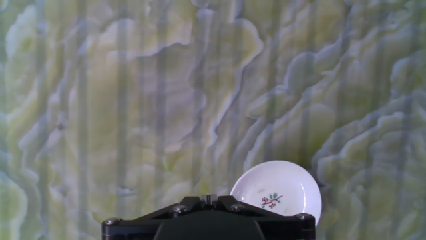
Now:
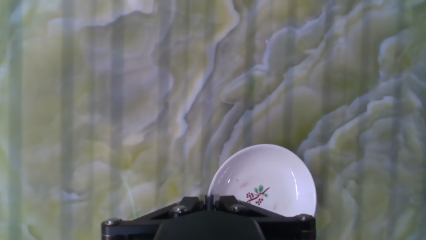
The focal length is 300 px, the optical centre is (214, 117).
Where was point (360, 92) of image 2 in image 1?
[371, 108]
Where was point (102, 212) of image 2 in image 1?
[148, 204]
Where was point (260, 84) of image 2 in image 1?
[280, 101]
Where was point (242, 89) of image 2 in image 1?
[264, 106]
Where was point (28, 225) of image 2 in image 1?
[93, 212]
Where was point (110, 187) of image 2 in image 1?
[155, 185]
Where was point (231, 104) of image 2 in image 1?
[255, 119]
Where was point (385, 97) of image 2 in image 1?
[395, 112]
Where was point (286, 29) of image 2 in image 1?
[305, 53]
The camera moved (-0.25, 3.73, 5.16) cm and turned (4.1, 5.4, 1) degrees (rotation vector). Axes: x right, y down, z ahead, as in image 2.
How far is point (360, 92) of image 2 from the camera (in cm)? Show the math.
Same point in image 1: (371, 108)
Lens distortion: small
Without the rotation = (371, 108) rotated by (-4.1, -5.4, -1) degrees = (337, 127)
Disparity in y = 127 - 92 = 35 px
Pixels from centre = 127 - 117 = 10 px
Depth = (focal length * move down - pixels from centre * move ahead) / disparity = (300 * 3.73 - 10 * 5.16) / 35 = (1119 - 51.6) / 35 = 1067.4 / 35 = 30.5 cm
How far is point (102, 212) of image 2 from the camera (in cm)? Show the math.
Same point in image 1: (148, 204)
Lens distortion: small
Without the rotation = (148, 204) rotated by (-4.1, -5.4, -1) degrees = (117, 232)
Disparity in y = 232 - 212 = 20 px
Pixels from centre = 232 - 117 = 115 px
Depth = (focal length * move down - pixels from centre * move ahead) / disparity = (300 * 3.73 - 115 * 5.16) / 20 = (1119 - 593.4) / 20 = 525.6 / 20 = 26.3 cm
